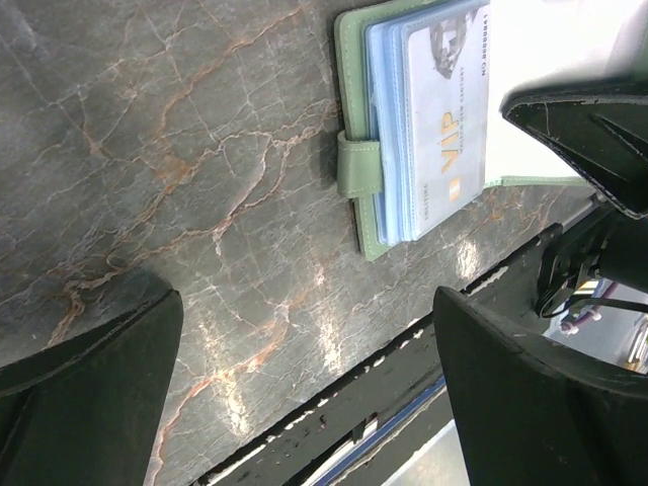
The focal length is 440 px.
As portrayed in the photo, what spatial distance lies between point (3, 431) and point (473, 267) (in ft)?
0.858

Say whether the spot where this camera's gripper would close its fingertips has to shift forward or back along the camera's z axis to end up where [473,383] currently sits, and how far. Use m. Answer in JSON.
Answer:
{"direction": "back", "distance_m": 0.036}

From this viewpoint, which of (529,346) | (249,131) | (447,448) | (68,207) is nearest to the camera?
(529,346)

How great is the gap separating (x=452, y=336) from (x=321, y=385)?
112mm

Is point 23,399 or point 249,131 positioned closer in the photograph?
point 23,399

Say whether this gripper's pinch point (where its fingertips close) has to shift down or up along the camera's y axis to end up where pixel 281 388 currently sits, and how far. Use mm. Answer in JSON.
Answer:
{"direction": "down", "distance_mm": 49}

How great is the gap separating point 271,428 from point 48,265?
0.442 feet

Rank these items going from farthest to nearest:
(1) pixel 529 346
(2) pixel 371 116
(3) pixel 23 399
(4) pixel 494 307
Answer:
(4) pixel 494 307 → (2) pixel 371 116 → (1) pixel 529 346 → (3) pixel 23 399

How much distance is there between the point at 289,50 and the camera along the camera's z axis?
0.475ft

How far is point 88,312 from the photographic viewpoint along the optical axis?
13.3 centimetres

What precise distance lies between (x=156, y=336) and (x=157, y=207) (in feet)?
0.131

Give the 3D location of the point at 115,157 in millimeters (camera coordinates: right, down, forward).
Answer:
(-59, -24, 122)

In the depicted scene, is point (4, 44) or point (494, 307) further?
point (494, 307)

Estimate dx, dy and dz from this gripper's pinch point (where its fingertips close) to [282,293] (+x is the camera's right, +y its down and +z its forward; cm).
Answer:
(-1.1, 0.2, 3.4)

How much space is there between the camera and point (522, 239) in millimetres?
313

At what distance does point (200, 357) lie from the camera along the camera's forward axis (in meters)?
0.167

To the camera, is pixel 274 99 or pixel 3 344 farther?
pixel 274 99

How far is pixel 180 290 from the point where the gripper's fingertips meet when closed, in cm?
4.4

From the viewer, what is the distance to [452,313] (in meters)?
0.130

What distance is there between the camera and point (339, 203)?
0.608 feet

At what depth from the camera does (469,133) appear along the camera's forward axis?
0.667 feet

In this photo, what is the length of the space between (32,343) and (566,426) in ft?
0.448

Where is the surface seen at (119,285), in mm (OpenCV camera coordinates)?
(-65, 13, 136)

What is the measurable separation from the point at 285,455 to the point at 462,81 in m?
0.198

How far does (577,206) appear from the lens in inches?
14.12

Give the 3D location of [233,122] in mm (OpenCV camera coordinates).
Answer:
(-30, -39, 141)

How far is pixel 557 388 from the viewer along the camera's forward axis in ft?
0.246
